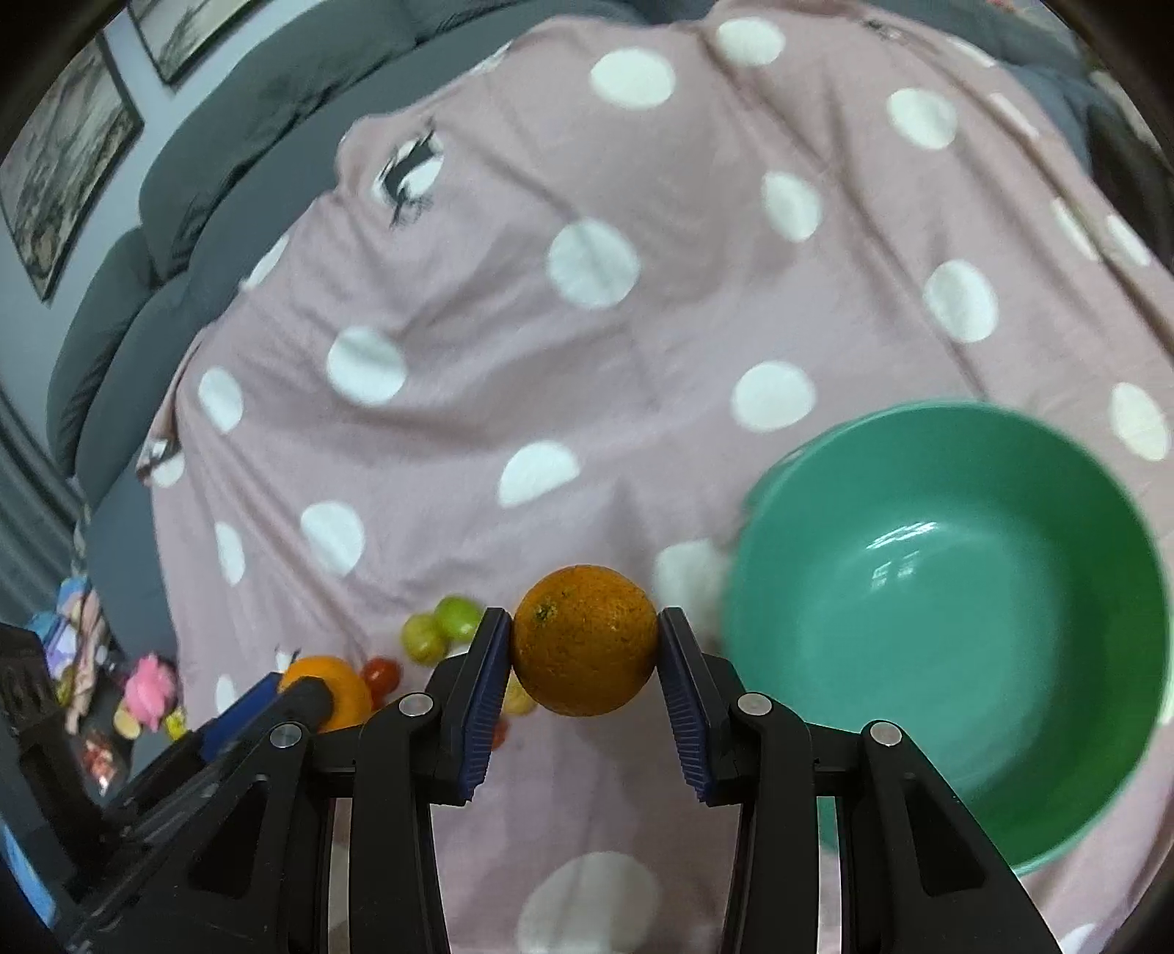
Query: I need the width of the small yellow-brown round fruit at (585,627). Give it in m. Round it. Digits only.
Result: 0.04
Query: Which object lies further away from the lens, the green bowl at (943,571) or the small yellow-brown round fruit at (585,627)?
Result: green bowl
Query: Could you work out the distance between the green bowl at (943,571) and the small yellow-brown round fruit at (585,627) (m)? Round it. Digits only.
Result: 0.21
